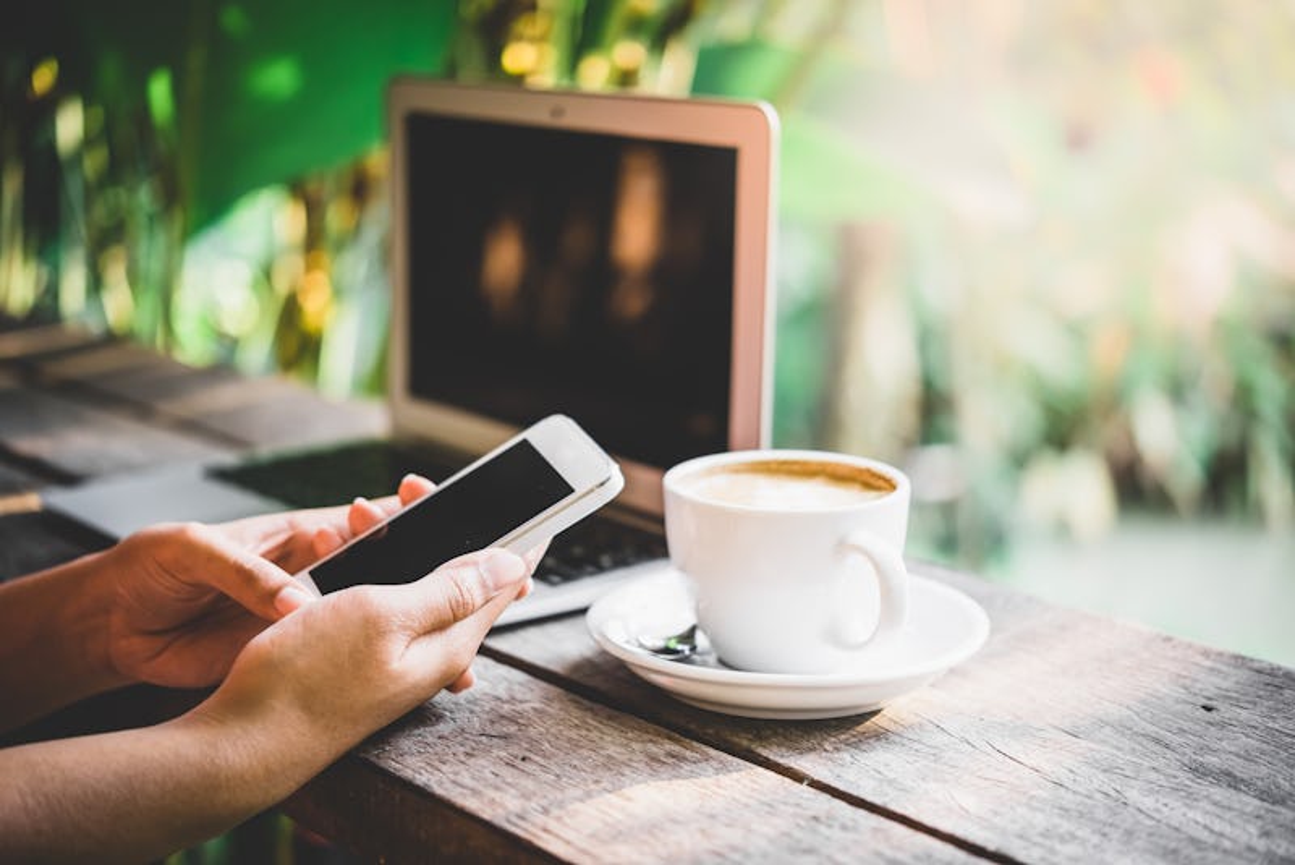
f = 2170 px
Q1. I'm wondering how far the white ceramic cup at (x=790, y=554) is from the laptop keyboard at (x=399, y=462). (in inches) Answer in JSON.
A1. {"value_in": 14.9}

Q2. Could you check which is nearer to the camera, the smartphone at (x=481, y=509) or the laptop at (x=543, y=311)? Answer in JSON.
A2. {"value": "smartphone"}

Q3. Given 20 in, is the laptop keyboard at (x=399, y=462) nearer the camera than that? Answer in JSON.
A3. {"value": false}

